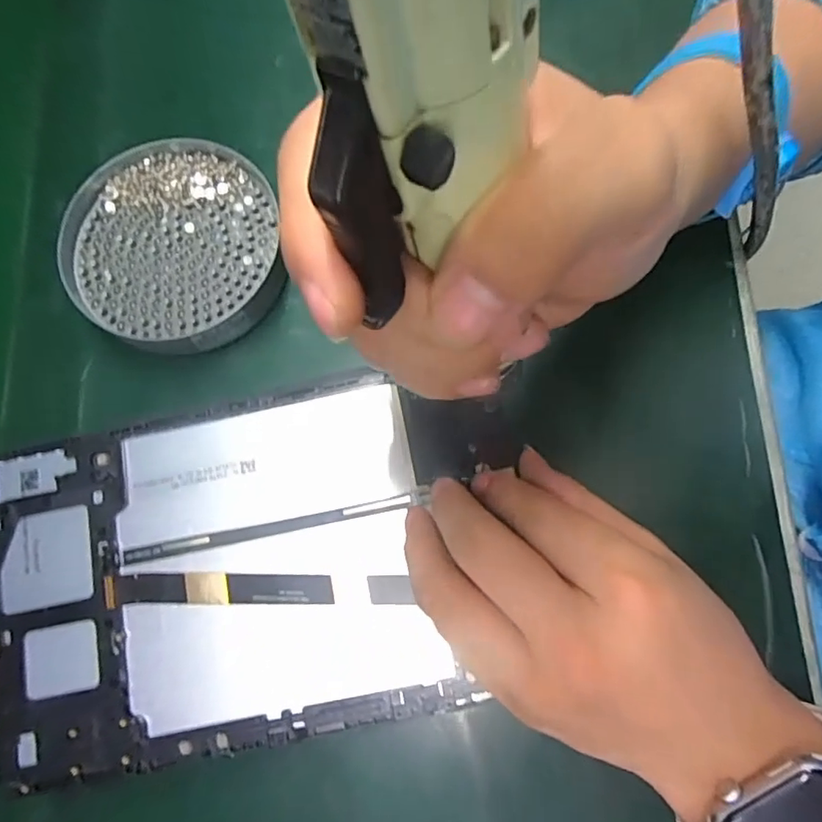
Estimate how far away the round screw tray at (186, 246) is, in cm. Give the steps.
Opposite edges: (56, 246), (279, 246)
Real size ~ 11.9 cm
Size in pixels = 279 - 56 = 223 px
Focal length ~ 550 px
Distance from the camera = focal length * real size / size in pixels = 550 * 11.9 / 223 = 29.3 cm
